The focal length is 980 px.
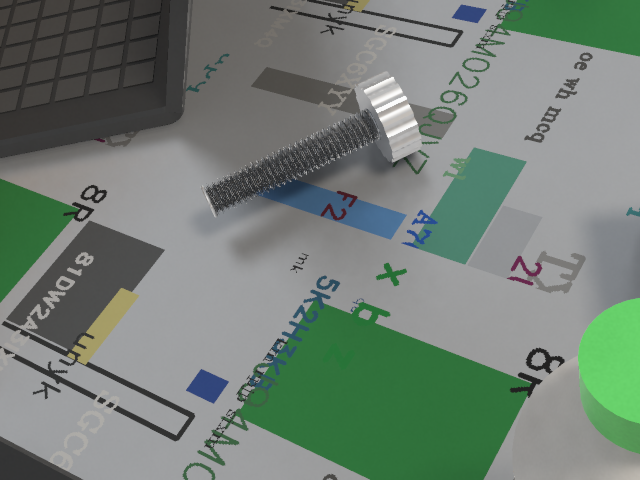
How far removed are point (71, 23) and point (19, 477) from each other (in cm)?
27.5

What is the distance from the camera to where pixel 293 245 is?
430 mm

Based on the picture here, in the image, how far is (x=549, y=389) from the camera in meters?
0.237

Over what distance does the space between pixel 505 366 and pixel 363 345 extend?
2.23 inches

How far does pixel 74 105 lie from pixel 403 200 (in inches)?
7.38

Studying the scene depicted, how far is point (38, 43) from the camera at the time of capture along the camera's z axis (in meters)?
0.547

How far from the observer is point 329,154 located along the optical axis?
43.3 centimetres

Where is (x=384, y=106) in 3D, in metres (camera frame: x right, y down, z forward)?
(0.027, -0.057, 0.419)

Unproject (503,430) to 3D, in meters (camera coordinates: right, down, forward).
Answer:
(0.066, 0.068, 0.353)

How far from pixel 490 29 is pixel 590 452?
0.315 m

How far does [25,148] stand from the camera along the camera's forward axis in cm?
50.6

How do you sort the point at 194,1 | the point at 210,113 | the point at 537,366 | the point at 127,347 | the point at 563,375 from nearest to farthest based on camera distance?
1. the point at 563,375
2. the point at 537,366
3. the point at 127,347
4. the point at 210,113
5. the point at 194,1

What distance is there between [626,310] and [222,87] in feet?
1.101

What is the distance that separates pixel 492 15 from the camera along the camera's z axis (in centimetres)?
49.3

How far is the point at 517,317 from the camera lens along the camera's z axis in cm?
38.1

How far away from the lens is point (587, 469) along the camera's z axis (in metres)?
0.212

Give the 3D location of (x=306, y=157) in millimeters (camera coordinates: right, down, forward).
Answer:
(-6, -36, 429)

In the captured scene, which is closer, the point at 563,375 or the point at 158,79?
the point at 563,375

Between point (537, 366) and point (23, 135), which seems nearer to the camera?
point (537, 366)

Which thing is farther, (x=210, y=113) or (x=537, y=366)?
(x=210, y=113)

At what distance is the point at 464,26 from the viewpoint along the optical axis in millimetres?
493

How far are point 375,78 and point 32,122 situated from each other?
189mm

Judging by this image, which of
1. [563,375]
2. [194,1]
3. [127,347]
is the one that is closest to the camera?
[563,375]
